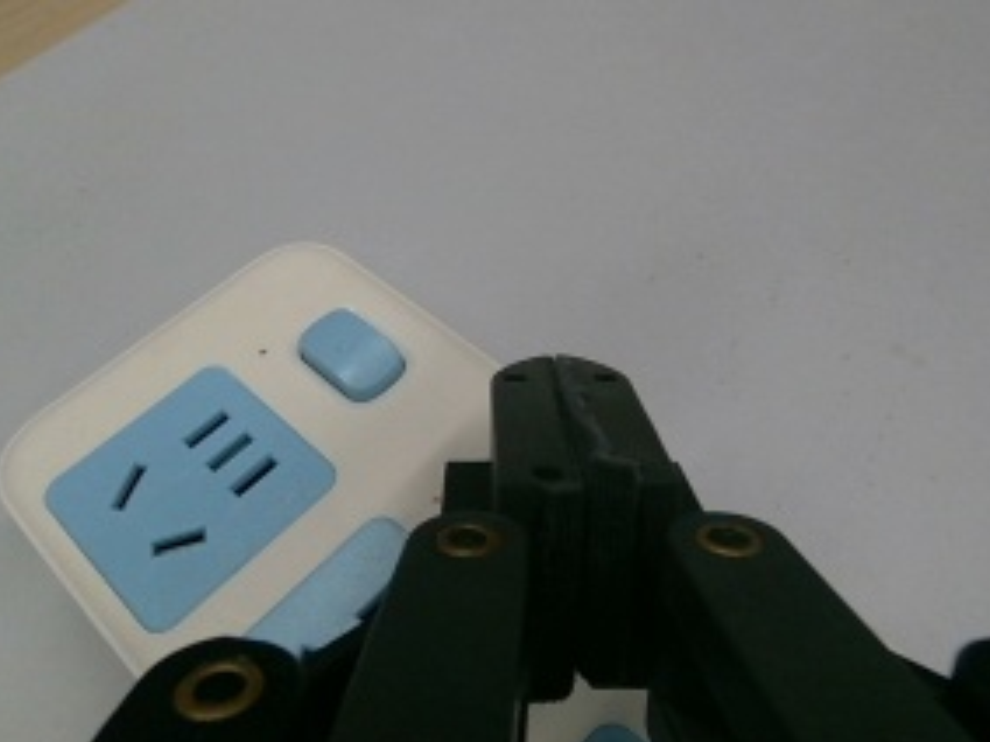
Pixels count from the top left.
dist the blue button near (351,355) to the cream power strip near (110,435) = 4.1 cm.
grip width for the blue button = 1.2 cm.
estimated depth of the cream power strip = 12.1 cm.
the blue button camera depth = 12.5 cm.
